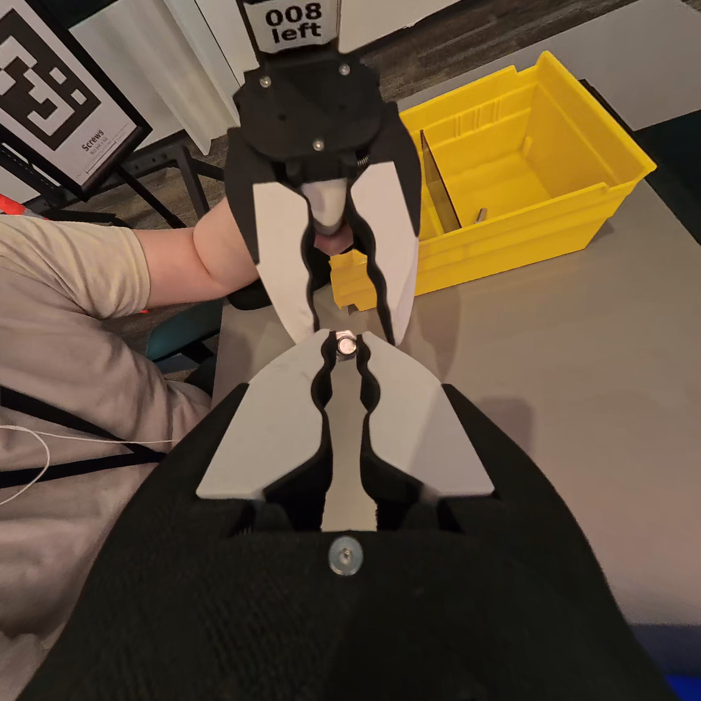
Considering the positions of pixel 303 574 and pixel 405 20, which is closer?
pixel 303 574

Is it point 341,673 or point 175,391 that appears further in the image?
point 175,391

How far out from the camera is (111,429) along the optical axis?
353 millimetres

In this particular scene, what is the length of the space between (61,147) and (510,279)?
92.1 cm

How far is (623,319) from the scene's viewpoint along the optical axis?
0.954ft

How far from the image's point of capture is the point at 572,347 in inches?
11.62

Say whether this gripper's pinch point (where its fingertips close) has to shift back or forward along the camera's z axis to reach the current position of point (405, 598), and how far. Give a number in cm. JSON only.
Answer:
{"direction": "back", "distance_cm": 10.0}

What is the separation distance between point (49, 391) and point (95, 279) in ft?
0.427

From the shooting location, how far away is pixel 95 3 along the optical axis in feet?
2.801

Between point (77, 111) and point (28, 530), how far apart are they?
0.816m

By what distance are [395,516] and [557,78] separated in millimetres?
481

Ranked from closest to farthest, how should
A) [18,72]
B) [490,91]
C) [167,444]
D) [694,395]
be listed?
[694,395]
[490,91]
[167,444]
[18,72]

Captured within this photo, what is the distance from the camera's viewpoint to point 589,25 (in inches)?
18.48

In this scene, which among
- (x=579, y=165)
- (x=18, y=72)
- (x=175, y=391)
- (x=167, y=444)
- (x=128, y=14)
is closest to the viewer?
(x=579, y=165)

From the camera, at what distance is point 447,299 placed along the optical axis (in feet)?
1.173

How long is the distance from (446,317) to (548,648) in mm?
330

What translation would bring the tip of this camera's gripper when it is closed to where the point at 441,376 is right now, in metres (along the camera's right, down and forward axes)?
(0.102, 0.035, 0.178)

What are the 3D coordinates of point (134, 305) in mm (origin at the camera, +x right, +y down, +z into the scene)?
(-275, -57, 374)

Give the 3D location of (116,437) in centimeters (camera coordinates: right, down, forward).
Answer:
(-27.7, 10.3, 34.9)

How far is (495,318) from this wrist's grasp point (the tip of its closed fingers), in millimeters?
250

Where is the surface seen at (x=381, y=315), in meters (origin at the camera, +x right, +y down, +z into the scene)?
(0.016, -0.018, 0.152)

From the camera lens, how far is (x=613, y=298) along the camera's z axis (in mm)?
302

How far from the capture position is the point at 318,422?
0.267 feet

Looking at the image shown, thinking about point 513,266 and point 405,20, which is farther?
point 405,20

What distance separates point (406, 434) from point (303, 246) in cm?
10.7

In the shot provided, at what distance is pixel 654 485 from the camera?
9.33 inches

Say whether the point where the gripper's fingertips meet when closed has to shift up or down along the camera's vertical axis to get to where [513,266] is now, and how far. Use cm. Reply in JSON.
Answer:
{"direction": "up", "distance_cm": 9.1}
